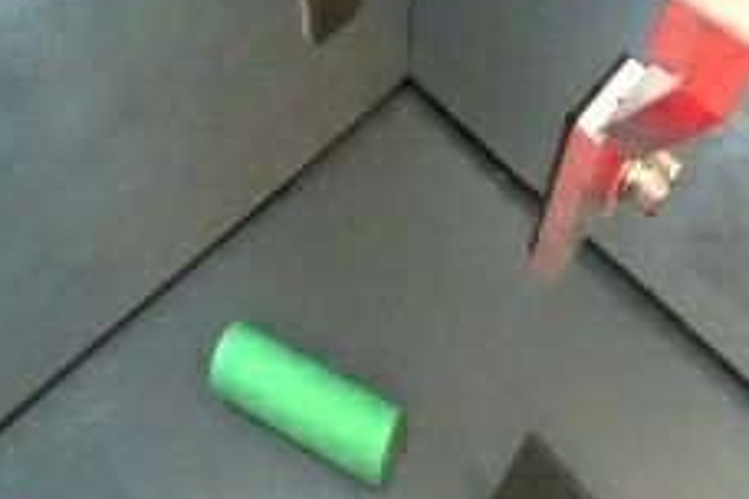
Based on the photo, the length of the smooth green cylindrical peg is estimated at 10.1 cm.
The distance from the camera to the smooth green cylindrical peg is 25.8 cm.
